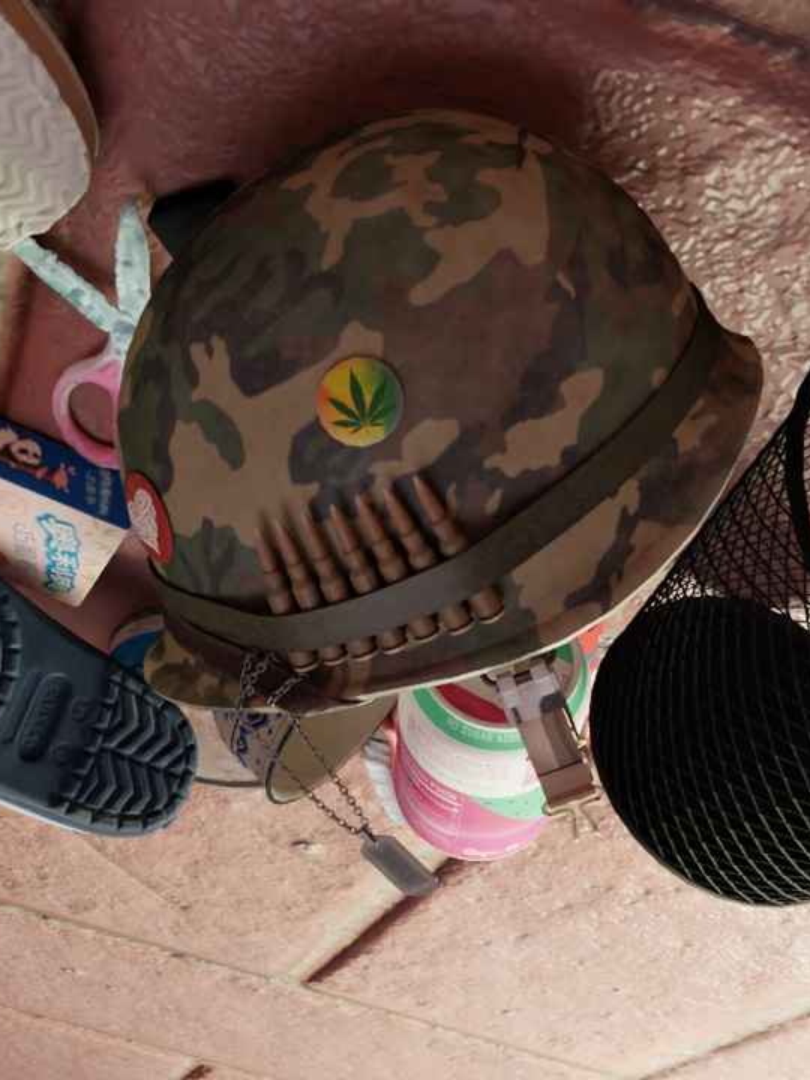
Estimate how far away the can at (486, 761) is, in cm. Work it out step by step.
Endpoints: (600, 626), (427, 842)
Actual size ≈ 13.8 cm
Apparent size = √((600 − 427)² + (842 − 626)²) = 277 px
Focal length ≈ 1380 px
Distance = focal length × actual size / apparent size = 1380 × 13.8 / 277 = 68.8 cm
